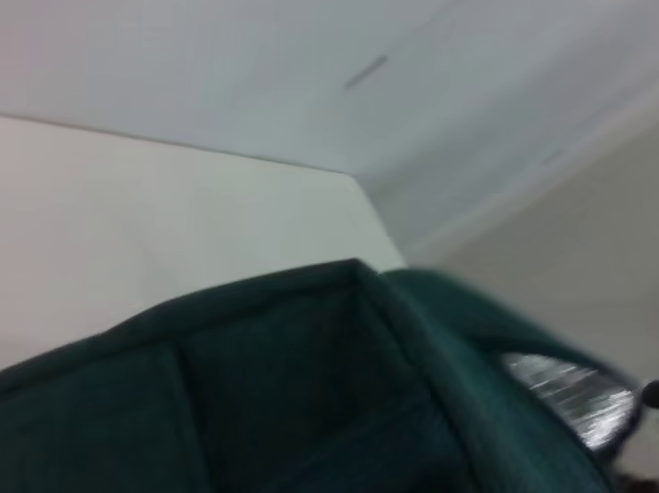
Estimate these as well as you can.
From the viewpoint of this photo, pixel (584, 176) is 159 centimeters away.
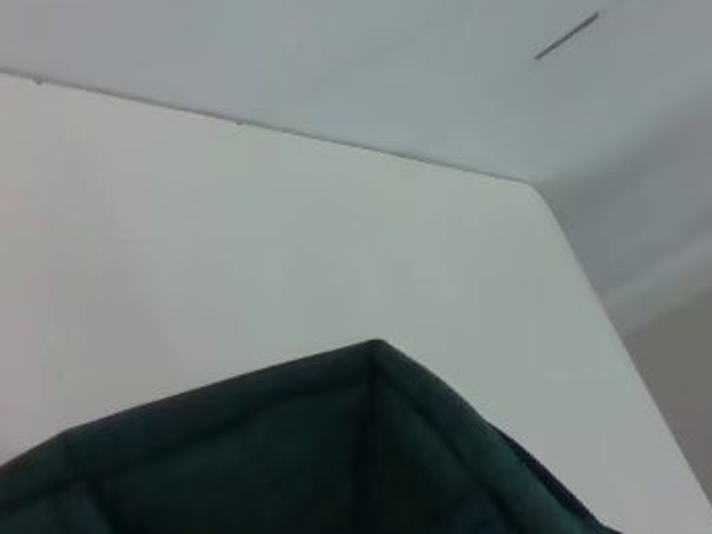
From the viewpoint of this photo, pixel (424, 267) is 71 centimeters away.
